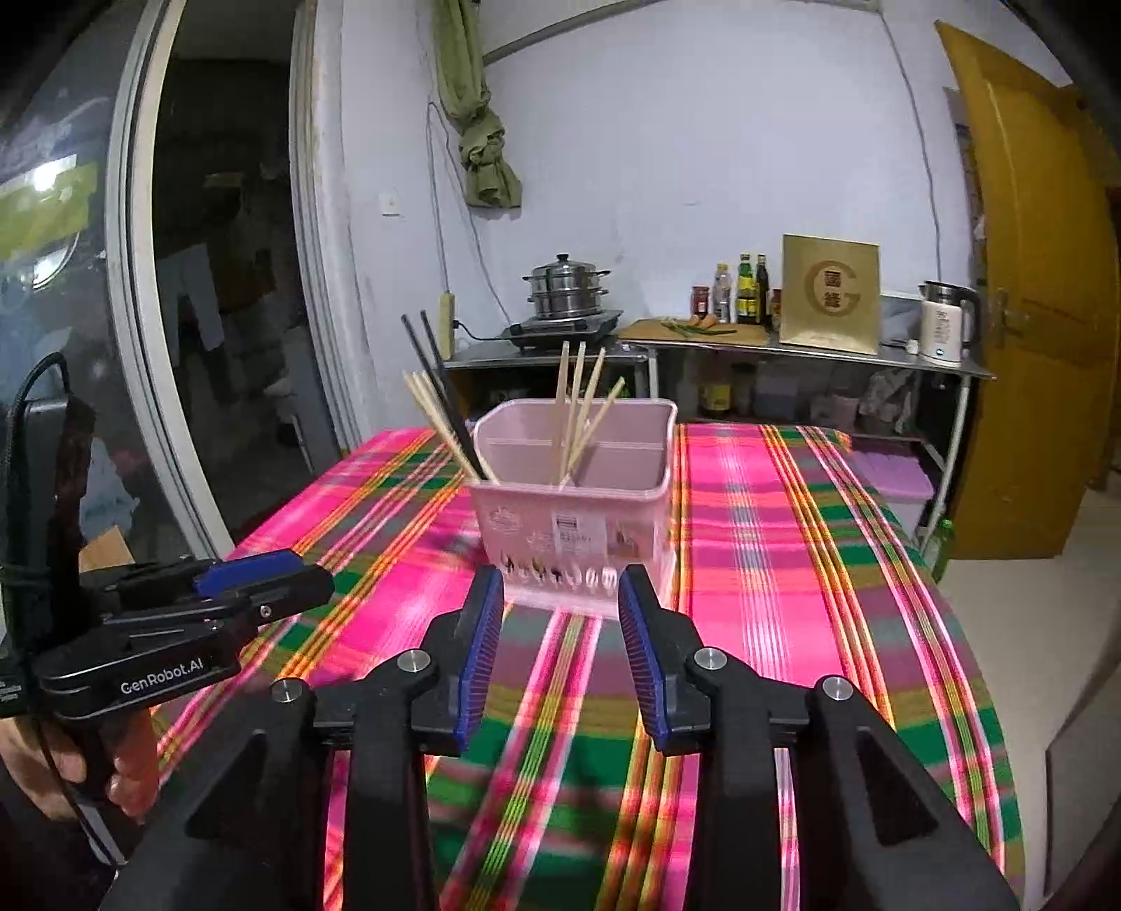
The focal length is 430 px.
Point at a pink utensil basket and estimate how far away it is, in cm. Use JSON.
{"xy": [562, 545], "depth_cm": 30.4}
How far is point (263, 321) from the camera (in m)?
2.380
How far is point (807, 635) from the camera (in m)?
0.260
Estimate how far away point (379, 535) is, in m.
0.451
